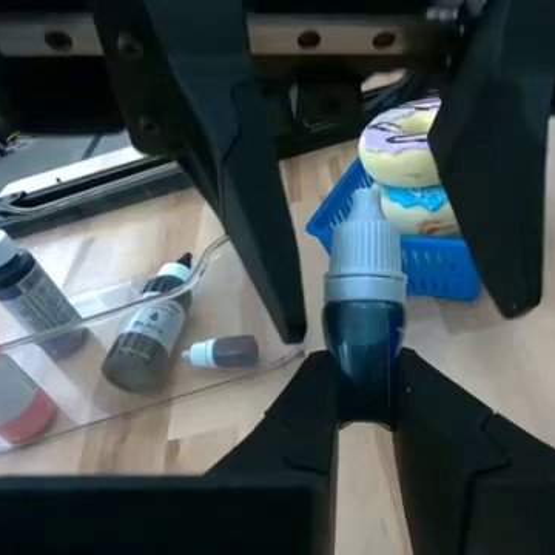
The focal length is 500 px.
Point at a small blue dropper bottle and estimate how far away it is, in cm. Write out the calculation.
Pixel: (366, 279)
Edge pixels: (360, 420), (368, 189)
Size in the image = sqrt((368 - 360)**2 + (420 - 189)**2) = 231 px
Actual size ~ 4.7 cm
Distance = focal length * actual size / size in the image = 500 * 4.7 / 231 = 10.2 cm
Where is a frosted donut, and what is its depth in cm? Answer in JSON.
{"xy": [393, 147], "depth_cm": 29.9}
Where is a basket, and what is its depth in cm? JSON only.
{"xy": [437, 262], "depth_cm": 29.2}
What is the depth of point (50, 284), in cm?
34.9
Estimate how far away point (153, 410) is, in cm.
31.0
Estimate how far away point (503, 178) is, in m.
0.108
